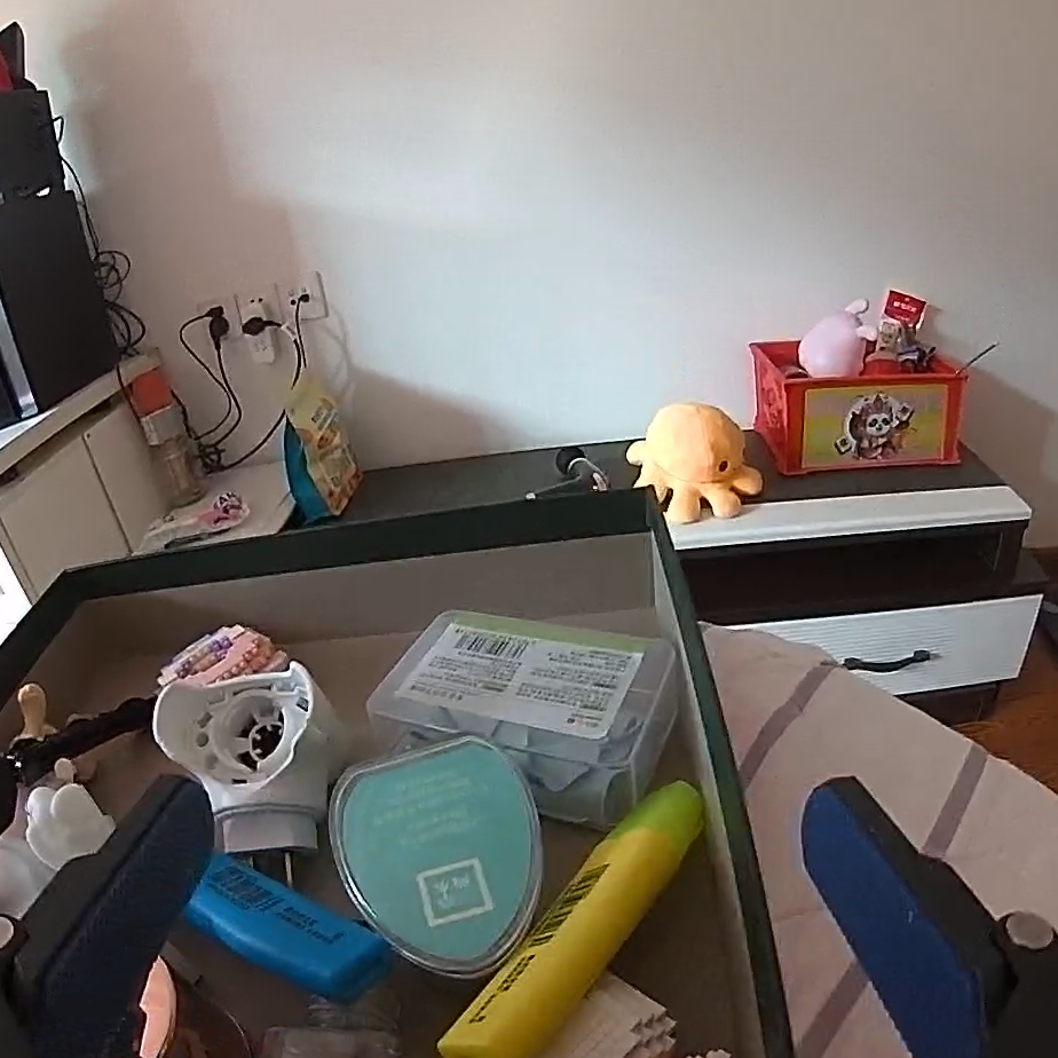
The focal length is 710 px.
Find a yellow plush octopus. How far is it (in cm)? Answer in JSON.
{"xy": [689, 454], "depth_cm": 95.2}
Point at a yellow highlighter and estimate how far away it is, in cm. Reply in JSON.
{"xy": [537, 991], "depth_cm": 12.7}
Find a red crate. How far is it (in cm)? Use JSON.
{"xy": [874, 417], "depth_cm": 96.5}
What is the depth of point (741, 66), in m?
0.87
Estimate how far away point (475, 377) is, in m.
1.21
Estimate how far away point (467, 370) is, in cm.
120.5
